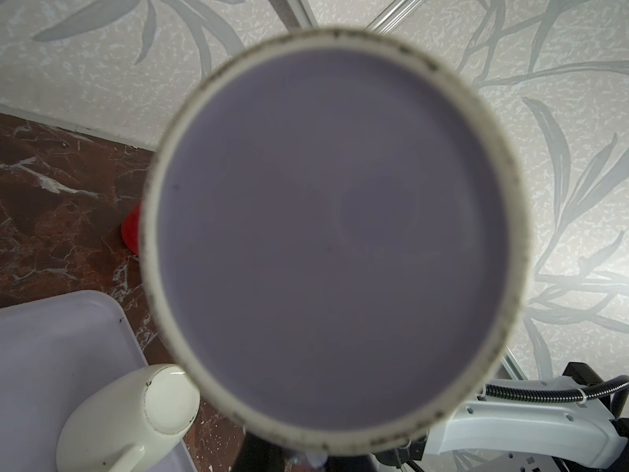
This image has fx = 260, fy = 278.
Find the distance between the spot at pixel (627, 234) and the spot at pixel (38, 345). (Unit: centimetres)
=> 95.5 cm
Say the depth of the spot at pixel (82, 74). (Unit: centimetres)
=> 38.9 cm
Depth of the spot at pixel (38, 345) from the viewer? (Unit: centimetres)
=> 25.3 cm
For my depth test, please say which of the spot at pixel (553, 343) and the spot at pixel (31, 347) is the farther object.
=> the spot at pixel (553, 343)
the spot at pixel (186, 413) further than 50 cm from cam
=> no
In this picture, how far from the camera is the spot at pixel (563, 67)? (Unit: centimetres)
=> 55.7 cm
